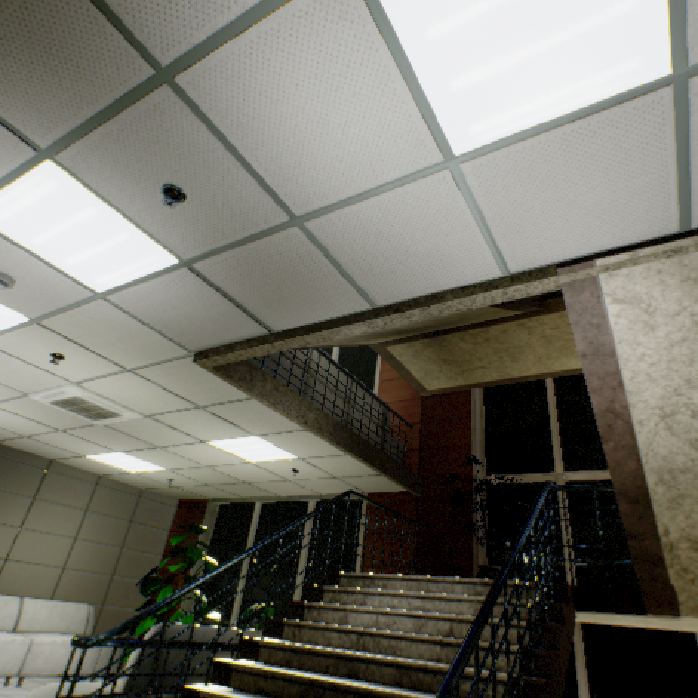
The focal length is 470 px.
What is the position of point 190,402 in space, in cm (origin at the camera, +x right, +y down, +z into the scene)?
(-187, 62, 576)

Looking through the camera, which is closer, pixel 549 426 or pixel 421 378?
pixel 549 426

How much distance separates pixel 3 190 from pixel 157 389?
9.47 ft

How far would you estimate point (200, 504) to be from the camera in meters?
10.8

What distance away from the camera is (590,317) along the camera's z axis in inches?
117

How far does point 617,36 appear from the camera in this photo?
5.81 feet

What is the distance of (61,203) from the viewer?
3.03 m

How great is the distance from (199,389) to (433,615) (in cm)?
327

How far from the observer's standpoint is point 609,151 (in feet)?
7.22

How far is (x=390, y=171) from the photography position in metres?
2.47

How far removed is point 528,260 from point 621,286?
0.58m

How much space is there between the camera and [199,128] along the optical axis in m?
2.41

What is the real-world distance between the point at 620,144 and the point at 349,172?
1335 mm

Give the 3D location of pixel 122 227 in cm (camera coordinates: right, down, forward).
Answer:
(-147, -80, 315)

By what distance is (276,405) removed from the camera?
5.33m

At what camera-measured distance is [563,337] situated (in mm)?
6701

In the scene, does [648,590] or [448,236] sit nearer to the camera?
[448,236]

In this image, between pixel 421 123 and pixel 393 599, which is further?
pixel 393 599

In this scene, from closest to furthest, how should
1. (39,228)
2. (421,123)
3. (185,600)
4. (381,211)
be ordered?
(421,123) → (381,211) → (39,228) → (185,600)

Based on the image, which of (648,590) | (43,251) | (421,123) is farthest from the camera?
(648,590)

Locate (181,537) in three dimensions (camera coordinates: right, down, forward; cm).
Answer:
(-309, 348, 911)

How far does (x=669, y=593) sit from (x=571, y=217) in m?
3.23

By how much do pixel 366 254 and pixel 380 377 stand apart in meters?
6.83
